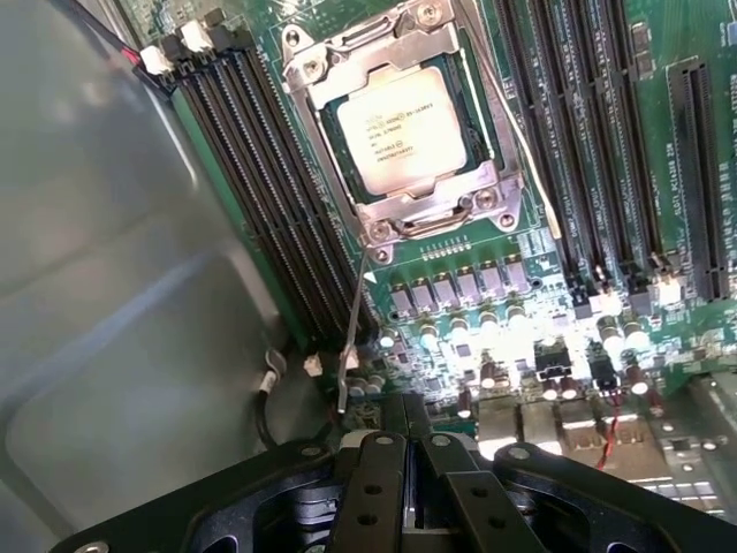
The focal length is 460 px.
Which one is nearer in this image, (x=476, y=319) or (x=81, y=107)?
(x=81, y=107)

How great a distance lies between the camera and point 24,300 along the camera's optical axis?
0.12 m

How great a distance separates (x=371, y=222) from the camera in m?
0.19

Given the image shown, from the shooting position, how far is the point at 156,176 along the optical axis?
18.1 cm

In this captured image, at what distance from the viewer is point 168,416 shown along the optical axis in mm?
162

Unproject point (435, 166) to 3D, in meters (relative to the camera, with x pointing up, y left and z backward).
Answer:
(0.045, -0.026, -0.176)

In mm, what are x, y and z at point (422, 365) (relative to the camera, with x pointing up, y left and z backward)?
(-43, -28, -232)

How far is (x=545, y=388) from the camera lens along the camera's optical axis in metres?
0.21

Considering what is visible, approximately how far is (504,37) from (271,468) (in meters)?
0.15

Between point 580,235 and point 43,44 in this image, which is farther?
point 580,235

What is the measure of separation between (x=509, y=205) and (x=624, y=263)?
2.02 inches

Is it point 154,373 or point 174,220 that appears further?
point 174,220

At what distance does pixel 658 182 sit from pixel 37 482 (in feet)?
0.72

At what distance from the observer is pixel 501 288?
0.654 ft

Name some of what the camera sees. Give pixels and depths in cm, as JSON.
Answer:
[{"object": "cpu", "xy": [403, 127], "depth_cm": 17.2}]

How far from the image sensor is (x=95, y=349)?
14.0 cm

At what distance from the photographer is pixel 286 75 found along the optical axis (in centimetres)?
17.5

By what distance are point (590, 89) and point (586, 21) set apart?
0.070 feet
